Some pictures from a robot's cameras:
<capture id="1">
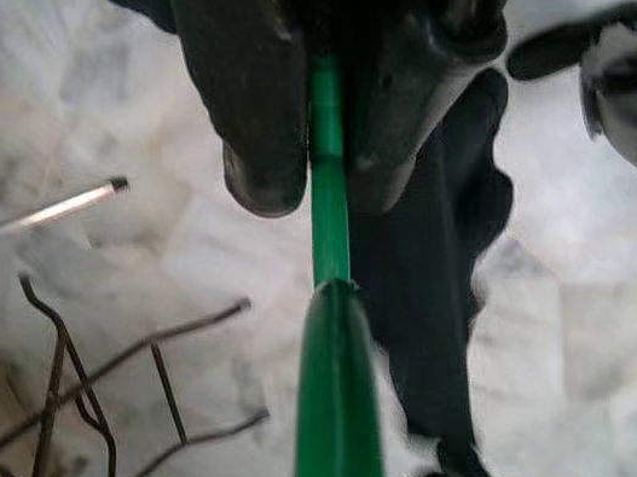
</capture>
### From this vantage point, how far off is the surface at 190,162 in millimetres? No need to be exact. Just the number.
933

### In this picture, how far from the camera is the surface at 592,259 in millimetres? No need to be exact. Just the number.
910

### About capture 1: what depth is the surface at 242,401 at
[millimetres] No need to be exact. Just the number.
1301

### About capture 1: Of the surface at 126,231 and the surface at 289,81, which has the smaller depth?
surface at 289,81

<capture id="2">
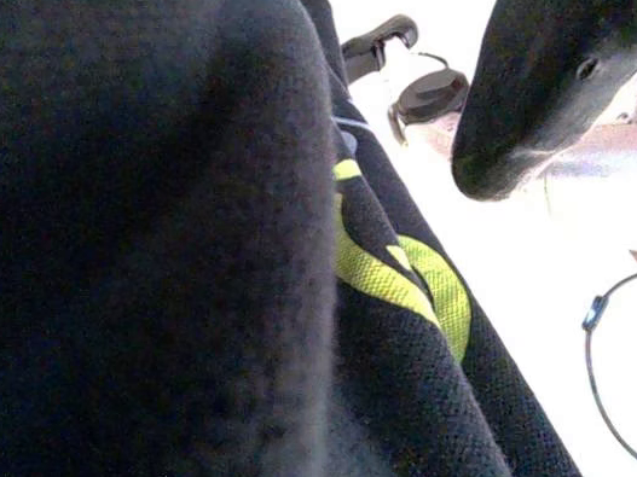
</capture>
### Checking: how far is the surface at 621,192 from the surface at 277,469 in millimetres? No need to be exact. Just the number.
289

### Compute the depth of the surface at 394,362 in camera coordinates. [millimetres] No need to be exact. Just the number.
75

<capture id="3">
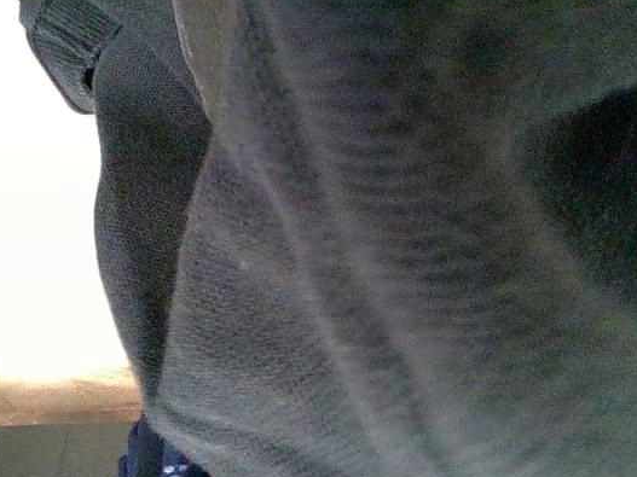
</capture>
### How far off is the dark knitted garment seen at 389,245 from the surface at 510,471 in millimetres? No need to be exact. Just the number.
39

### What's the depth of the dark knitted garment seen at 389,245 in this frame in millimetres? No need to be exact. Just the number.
70

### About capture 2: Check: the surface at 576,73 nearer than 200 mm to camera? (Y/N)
Y

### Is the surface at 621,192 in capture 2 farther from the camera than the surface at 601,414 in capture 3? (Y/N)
Y

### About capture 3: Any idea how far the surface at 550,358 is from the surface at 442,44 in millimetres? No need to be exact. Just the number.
48

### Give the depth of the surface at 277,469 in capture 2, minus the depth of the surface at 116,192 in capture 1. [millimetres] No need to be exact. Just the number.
-904

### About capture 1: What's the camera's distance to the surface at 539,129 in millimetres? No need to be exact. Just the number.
797

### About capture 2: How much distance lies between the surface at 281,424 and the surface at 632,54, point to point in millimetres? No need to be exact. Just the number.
74

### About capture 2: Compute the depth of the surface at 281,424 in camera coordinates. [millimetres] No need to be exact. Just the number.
66

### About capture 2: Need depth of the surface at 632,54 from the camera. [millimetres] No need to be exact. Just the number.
71

